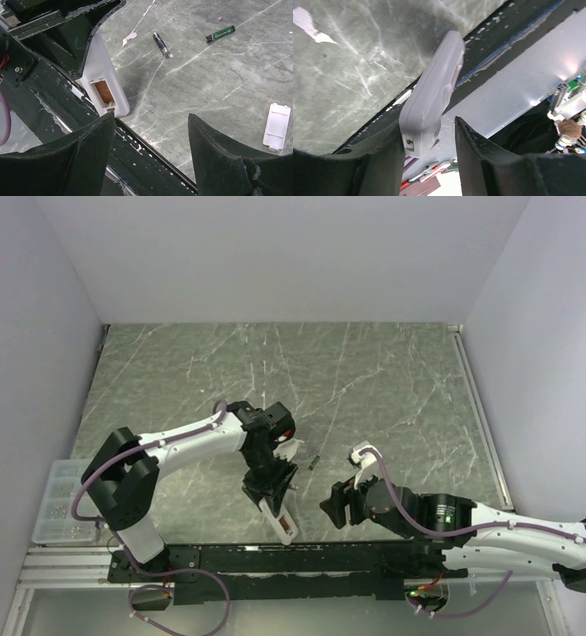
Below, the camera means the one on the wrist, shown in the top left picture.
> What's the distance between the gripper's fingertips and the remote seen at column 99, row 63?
12.1 cm
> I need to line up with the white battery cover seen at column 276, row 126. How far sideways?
16.3 cm to the right
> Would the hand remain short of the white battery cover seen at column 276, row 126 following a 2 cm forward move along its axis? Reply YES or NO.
YES
